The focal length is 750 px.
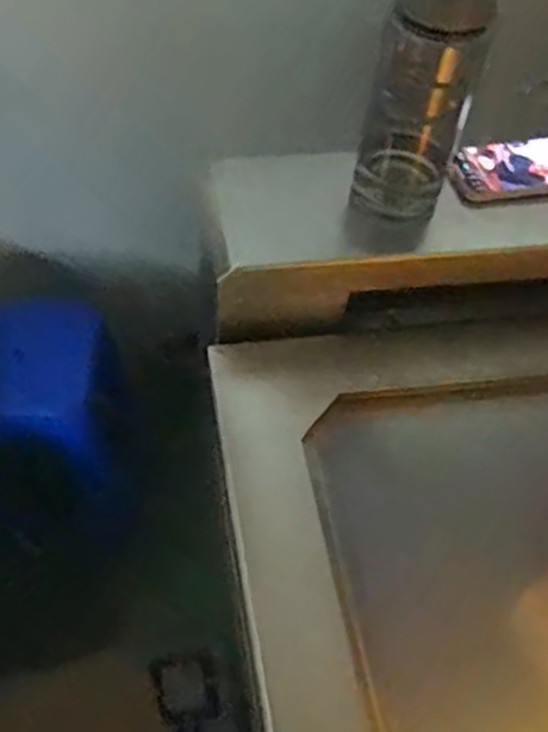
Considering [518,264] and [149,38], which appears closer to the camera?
[518,264]

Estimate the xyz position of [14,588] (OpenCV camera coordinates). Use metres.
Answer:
(-0.566, 0.486, 1.611)

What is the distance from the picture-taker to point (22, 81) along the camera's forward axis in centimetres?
165.1

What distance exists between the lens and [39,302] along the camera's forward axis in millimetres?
1801

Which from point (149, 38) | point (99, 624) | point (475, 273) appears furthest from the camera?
point (149, 38)

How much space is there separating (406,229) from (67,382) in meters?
1.23

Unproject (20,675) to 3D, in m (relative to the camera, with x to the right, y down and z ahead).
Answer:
(-0.517, 0.632, 1.500)

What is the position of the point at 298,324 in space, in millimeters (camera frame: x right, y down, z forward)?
(25, -42, 778)

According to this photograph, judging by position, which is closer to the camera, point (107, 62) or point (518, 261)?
point (518, 261)

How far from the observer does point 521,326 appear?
2.764 feet

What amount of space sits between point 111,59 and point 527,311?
50.22 inches

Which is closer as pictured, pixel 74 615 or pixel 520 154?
pixel 520 154

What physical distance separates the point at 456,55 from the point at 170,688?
1.13 metres

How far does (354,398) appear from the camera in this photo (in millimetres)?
761

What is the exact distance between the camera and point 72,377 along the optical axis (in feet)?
6.03

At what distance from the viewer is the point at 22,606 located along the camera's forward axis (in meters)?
1.58

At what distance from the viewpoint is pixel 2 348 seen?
1780 millimetres

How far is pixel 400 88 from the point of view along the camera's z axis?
709mm

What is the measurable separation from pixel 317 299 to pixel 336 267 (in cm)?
4.1

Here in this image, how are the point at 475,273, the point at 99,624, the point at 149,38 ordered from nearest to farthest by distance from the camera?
1. the point at 475,273
2. the point at 99,624
3. the point at 149,38

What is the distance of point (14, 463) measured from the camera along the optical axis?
169.2cm

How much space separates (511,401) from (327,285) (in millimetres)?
240
